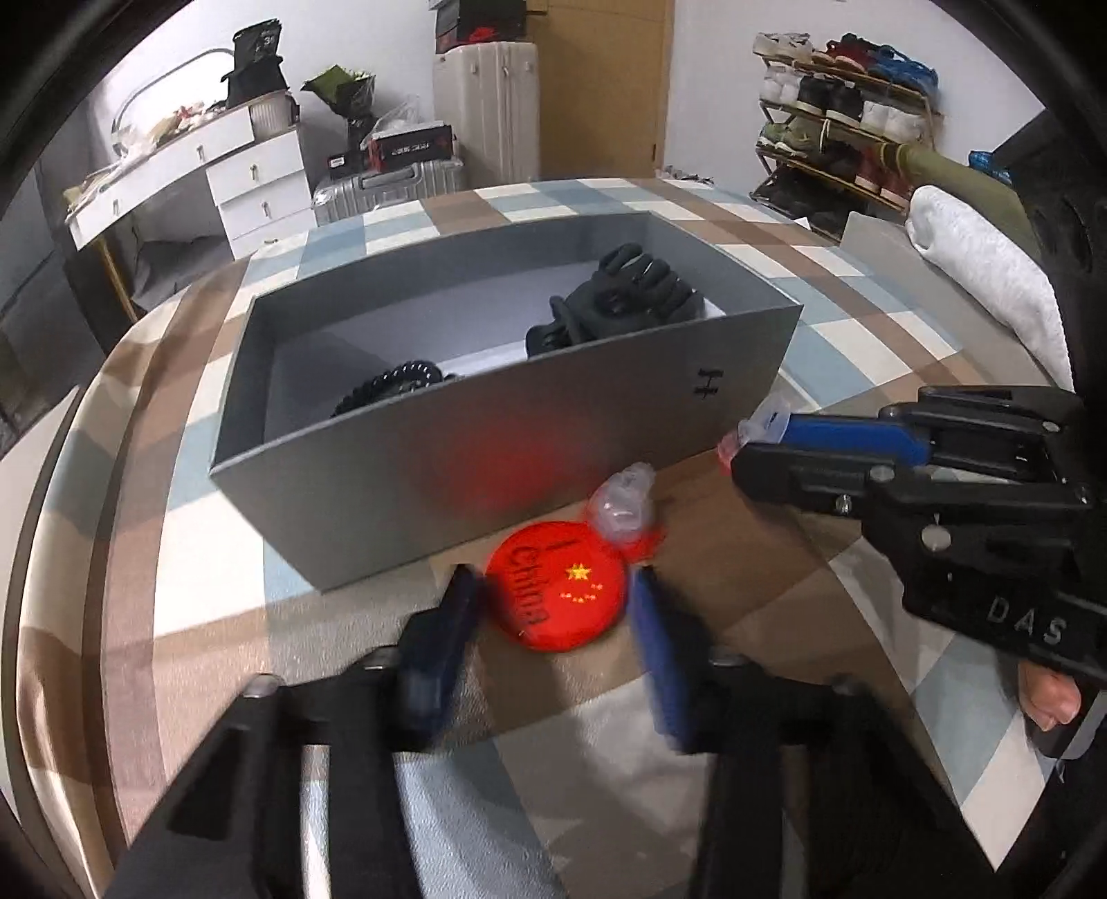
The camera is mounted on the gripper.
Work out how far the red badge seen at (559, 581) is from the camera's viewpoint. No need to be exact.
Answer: 12 centimetres
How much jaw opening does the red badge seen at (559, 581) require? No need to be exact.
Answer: 4 centimetres
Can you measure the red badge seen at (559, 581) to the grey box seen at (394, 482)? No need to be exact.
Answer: 5 centimetres
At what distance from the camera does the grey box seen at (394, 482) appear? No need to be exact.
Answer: 10 centimetres
